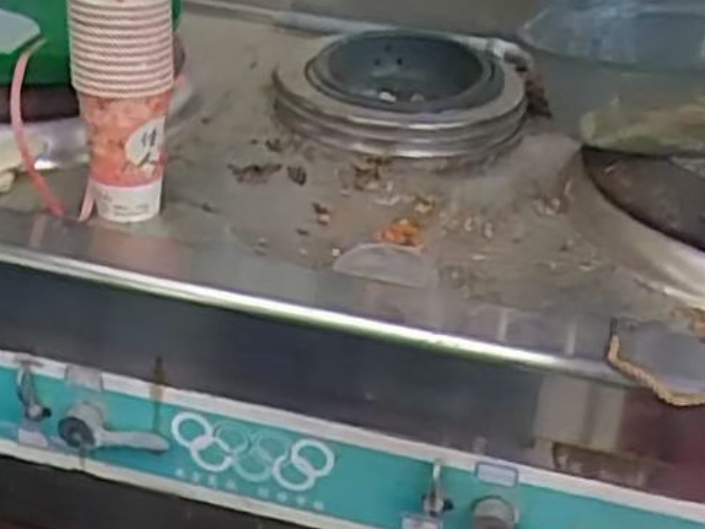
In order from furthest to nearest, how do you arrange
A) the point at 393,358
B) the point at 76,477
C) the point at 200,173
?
the point at 200,173
the point at 76,477
the point at 393,358

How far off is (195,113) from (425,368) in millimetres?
543

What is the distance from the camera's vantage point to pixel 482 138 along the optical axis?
1139mm

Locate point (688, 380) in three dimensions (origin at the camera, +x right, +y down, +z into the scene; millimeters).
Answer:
(245, 85, 720)

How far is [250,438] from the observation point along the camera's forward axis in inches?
33.75

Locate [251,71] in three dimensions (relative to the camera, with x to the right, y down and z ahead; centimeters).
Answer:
(-13.6, -26.1, 134.2)

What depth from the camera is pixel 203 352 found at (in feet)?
2.651

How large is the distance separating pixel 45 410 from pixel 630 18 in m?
0.787

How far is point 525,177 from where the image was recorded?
3.710 ft

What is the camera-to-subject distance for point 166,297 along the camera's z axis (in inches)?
31.24

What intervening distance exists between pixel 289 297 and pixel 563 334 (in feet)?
0.701

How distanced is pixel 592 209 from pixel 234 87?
497mm

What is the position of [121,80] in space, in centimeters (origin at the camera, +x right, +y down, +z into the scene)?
(-20.5, -16.3, 88.2)

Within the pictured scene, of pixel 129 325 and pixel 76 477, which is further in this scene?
pixel 76 477

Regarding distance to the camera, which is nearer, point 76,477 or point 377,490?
point 377,490

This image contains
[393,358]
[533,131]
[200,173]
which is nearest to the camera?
[393,358]

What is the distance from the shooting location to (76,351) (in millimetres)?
864

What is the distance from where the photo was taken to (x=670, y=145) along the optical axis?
37.77 inches

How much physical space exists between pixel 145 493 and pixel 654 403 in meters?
0.466

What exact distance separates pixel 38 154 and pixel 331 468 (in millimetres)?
456

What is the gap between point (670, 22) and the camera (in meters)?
1.173

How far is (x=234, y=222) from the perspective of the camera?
3.177ft
